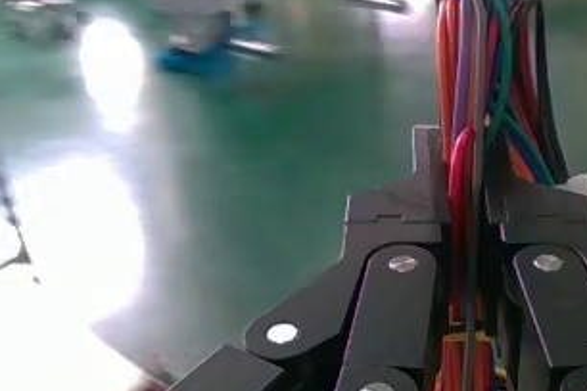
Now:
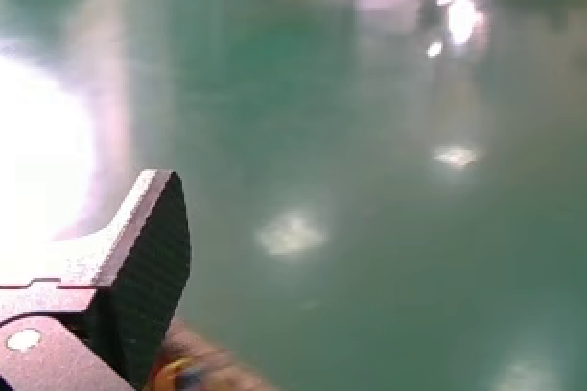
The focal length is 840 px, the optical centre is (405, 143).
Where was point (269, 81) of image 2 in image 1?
[307, 142]
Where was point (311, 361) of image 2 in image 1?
out of view
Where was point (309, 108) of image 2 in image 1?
[350, 162]
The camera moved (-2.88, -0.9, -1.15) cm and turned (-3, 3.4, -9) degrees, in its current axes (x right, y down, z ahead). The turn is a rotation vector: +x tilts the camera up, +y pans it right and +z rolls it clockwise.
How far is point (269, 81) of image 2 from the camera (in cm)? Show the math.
In image 1: (307, 142)
Lens distortion: small
With the camera's turn undone = (307, 142) rotated by (3, -3.4, 9) degrees = (261, 79)
Disparity in x = 261 - 269 = -8 px, too small to triangulate
Estimated depth ≈ 302.2 cm
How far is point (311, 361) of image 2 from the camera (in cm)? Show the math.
In image 1: out of view, so can't triangulate
Estimated depth ≈ 182.4 cm
